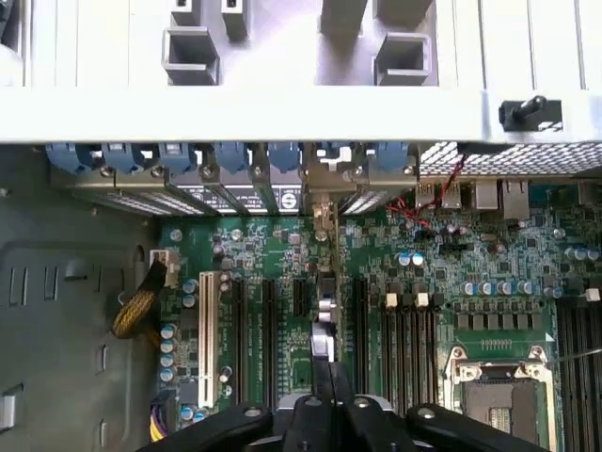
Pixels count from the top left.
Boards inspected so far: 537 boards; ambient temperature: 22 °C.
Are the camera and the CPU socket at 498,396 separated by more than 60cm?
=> No.
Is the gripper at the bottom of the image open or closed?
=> Nearly or fully closed
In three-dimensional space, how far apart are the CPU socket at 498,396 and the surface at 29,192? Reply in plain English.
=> Approximately 29.1cm.
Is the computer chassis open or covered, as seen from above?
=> The chassis is open, leaving the circuit board exposed.
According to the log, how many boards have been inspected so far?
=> 537 boards
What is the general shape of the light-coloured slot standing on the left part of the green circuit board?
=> A long, narrow rectangle
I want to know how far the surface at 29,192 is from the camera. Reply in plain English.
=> That's 13.7cm.
